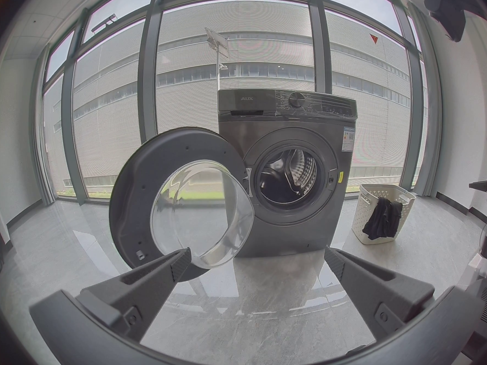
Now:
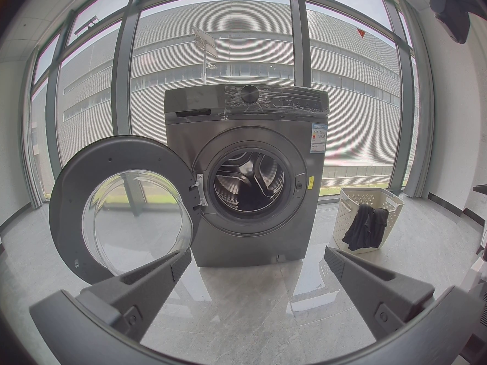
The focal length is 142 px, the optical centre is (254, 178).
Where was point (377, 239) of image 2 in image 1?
[393, 229]
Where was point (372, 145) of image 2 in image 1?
[384, 146]
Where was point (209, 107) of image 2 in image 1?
[262, 108]
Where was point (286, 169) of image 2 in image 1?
[322, 165]
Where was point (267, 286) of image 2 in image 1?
[299, 273]
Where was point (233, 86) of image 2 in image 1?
[282, 91]
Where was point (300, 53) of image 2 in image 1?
[321, 57]
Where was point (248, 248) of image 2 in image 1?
[283, 237]
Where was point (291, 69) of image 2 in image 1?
[312, 73]
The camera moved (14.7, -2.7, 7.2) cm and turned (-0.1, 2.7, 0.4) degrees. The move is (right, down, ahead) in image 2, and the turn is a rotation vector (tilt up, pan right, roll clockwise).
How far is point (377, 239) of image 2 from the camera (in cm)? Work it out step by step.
In image 1: (393, 229)
Lens distortion: too large to triangulate
Depth: about 56.8 cm
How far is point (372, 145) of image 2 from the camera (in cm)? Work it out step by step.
In image 1: (384, 146)
Lens distortion: too large to triangulate
Depth: about 124.6 cm
